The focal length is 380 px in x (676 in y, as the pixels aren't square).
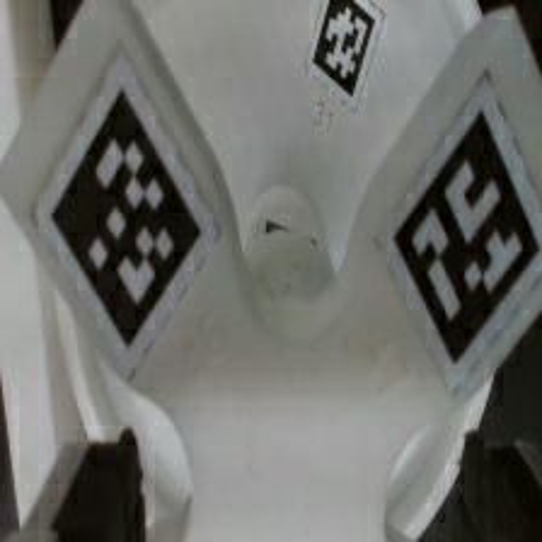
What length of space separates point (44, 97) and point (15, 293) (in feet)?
0.385

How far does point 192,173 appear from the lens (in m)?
0.069

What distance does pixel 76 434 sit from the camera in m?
0.188

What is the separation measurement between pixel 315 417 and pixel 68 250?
0.050 metres

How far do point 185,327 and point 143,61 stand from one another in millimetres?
28

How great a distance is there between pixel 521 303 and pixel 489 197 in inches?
0.55

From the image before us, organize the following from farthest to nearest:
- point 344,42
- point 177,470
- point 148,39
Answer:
point 177,470, point 344,42, point 148,39

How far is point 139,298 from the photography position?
7.2 cm

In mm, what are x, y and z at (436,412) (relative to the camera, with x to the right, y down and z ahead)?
(32, 16, 76)

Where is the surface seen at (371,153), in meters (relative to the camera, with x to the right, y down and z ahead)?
(0.045, -0.030, 0.178)

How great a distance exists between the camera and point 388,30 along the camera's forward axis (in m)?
0.170

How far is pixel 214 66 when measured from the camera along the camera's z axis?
17.1 cm

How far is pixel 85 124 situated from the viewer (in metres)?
0.067

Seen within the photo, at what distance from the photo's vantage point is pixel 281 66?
0.564 ft

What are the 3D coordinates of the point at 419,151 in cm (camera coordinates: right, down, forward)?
(2.6, -1.2, 7.0)

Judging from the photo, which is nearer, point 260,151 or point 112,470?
point 112,470

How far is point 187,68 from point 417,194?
12.8 centimetres

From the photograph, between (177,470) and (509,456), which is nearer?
(509,456)

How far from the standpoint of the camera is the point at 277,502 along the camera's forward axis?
7.9 centimetres

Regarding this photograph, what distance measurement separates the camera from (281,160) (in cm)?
17.8

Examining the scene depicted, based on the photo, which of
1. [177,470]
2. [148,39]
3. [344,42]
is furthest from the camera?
[177,470]
